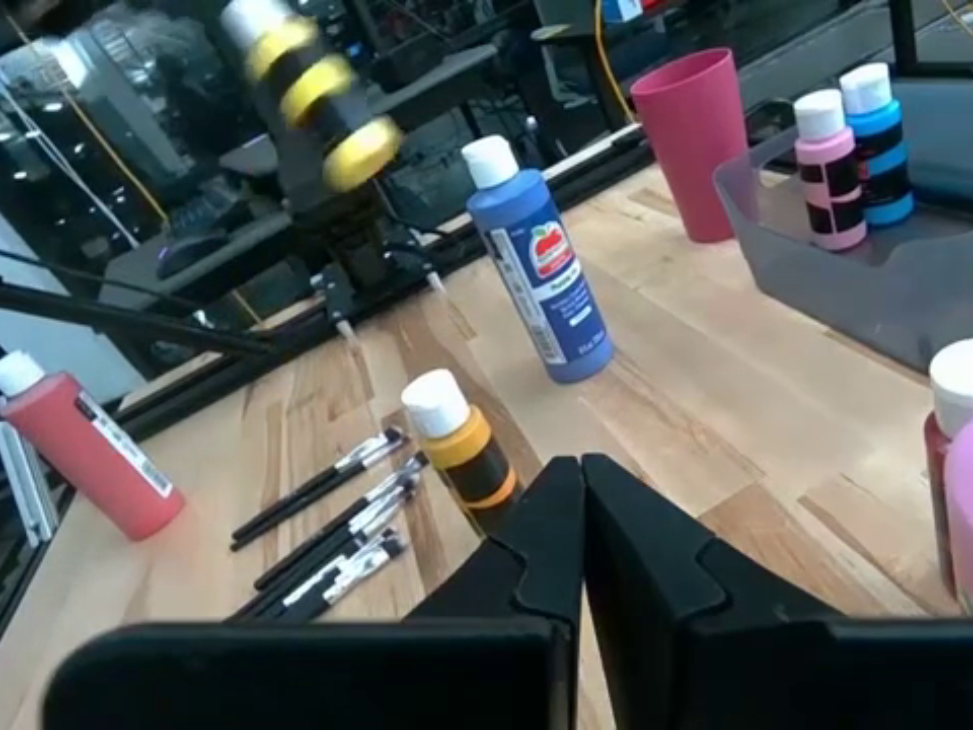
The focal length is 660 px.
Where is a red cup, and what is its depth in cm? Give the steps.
Location: (686, 94)
Endpoints: (659, 163), (745, 134)
Apparent size = sqrt((745 - 659)**2 + (163 - 134)**2) = 91 px
Actual size ~ 6.6 cm
Distance from the camera = focal length * actual size / apparent size = 660 * 6.6 / 91 = 47.9 cm
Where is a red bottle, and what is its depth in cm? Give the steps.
Location: (51, 408)
Endpoints: (0, 359), (165, 524)
Apparent size = sqrt((165 - 0)**2 + (524 - 359)**2) = 233 px
Actual size ~ 16.5 cm
Distance from the camera = focal length * actual size / apparent size = 660 * 16.5 / 233 = 46.7 cm
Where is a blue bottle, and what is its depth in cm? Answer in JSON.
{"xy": [509, 203], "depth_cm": 38.5}
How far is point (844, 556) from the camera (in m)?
0.27
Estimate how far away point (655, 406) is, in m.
0.39
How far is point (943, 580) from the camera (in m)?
0.24
